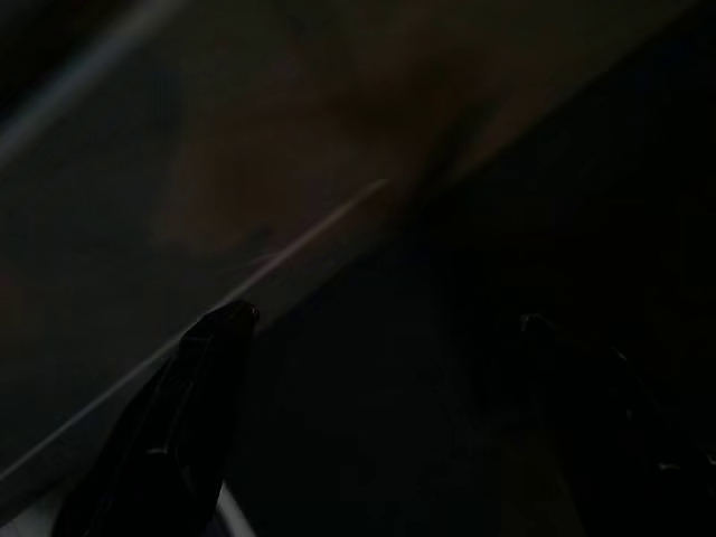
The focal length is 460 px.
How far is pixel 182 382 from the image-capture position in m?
0.078

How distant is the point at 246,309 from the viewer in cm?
10.3

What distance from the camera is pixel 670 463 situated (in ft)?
0.210

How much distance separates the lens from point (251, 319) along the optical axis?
9.9cm

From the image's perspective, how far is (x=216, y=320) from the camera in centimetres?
9.5

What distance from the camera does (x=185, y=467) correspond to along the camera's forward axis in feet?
0.236
